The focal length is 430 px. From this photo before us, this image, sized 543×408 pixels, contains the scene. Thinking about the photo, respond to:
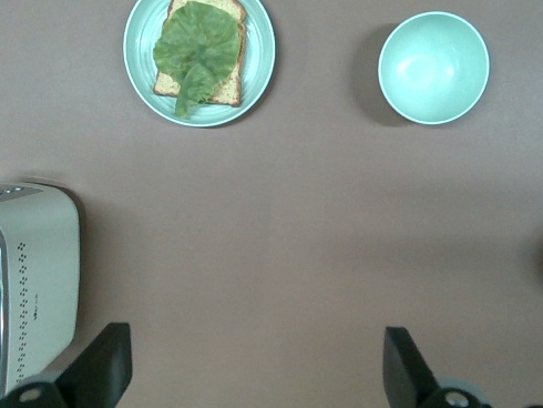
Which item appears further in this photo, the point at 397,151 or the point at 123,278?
the point at 123,278

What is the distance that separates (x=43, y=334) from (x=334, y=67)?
0.51m

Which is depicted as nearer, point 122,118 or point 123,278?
point 122,118

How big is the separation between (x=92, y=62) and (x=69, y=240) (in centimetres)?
24.4

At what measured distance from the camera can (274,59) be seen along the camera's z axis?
55.0 centimetres

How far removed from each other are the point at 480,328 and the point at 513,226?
15.6cm

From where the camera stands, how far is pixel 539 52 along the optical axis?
0.55 m

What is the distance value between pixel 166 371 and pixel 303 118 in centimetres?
42.8

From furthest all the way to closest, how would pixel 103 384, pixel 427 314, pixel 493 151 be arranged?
1. pixel 427 314
2. pixel 493 151
3. pixel 103 384

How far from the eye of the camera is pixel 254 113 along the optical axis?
0.59m

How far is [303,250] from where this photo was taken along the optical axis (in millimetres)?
614

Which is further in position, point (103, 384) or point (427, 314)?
point (427, 314)

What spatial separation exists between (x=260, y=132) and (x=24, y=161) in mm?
340

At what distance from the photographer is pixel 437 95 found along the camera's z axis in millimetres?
552

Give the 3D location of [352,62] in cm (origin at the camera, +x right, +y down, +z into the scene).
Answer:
(11.0, -19.0, 56.7)

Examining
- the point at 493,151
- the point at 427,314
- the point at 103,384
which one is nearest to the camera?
the point at 103,384

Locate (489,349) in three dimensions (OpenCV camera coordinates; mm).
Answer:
(319, 213, 623)

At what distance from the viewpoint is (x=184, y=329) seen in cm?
64.6

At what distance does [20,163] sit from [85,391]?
593mm

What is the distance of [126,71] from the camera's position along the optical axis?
587 millimetres

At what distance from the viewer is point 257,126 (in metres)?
0.59

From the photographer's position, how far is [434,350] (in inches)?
24.72

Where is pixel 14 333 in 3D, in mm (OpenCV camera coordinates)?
(-285, 143, 489)
